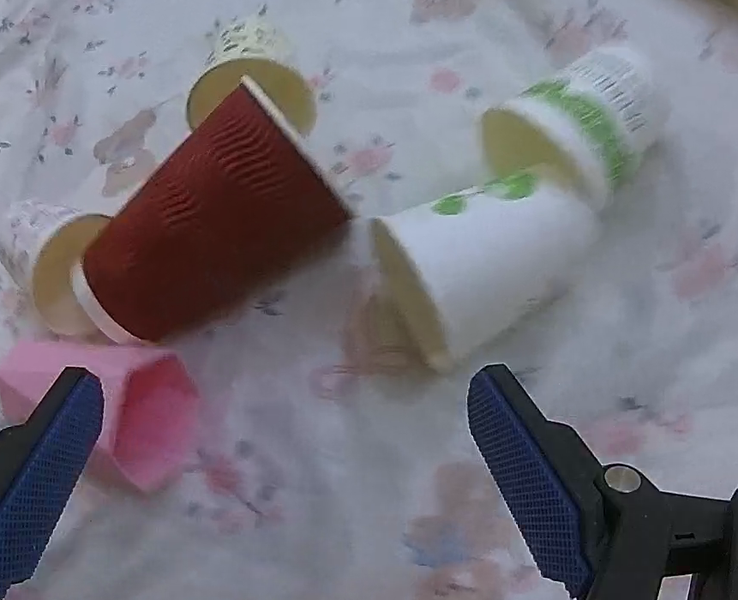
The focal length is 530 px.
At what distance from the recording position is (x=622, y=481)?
80 millimetres

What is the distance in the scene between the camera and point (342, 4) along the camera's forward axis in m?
0.330

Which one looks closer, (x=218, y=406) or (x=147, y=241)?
(x=147, y=241)

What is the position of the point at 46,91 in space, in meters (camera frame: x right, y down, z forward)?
(-0.264, -0.169, 0.352)

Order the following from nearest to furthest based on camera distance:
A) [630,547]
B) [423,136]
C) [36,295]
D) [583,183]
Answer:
1. [630,547]
2. [583,183]
3. [36,295]
4. [423,136]

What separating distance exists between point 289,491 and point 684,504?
188mm

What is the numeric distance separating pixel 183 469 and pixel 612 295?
223mm

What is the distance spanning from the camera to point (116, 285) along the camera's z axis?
0.221 m

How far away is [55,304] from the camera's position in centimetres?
23.7

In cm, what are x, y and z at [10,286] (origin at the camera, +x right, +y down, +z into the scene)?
(-24.1, -0.2, 29.9)

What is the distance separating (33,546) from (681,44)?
1.183 ft

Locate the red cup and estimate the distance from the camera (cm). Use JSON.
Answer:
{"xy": [212, 221], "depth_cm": 21.2}

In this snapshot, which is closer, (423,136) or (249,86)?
(249,86)

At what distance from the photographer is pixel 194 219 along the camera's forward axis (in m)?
0.212

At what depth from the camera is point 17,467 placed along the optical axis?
0.073m

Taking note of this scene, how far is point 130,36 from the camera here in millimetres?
357

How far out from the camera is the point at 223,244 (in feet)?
0.717

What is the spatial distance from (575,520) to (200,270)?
0.624 feet
